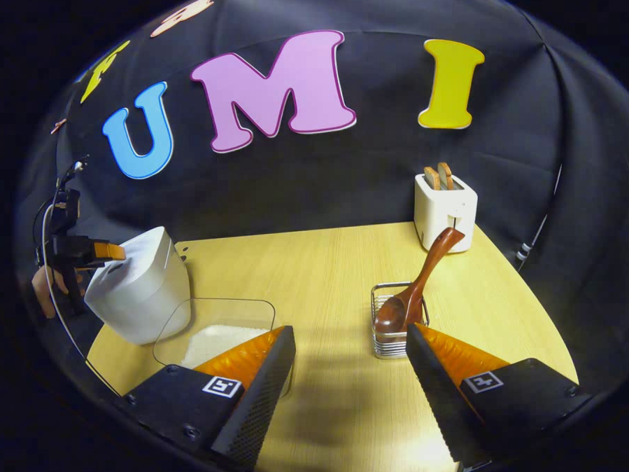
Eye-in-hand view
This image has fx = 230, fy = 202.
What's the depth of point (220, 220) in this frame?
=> 66.7cm
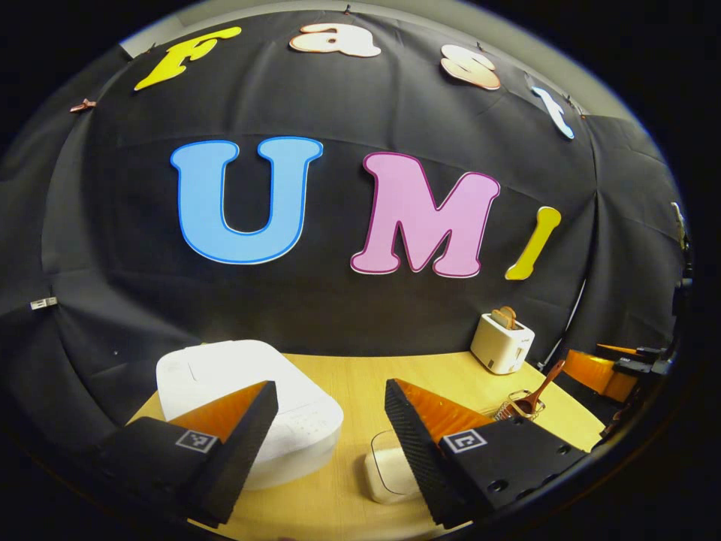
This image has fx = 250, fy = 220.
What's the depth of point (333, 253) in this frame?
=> 50.9cm
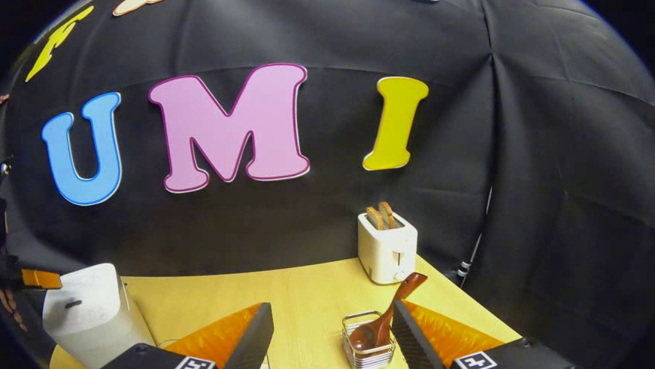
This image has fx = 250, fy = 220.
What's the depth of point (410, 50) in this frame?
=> 54.7cm
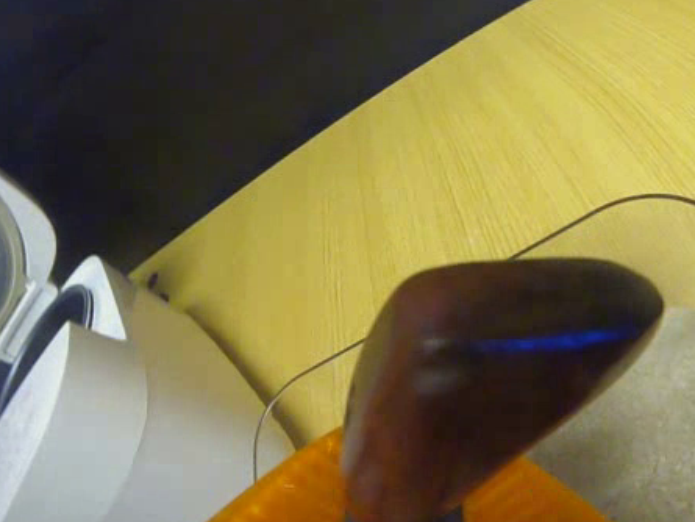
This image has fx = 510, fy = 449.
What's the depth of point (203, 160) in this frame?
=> 52.3cm
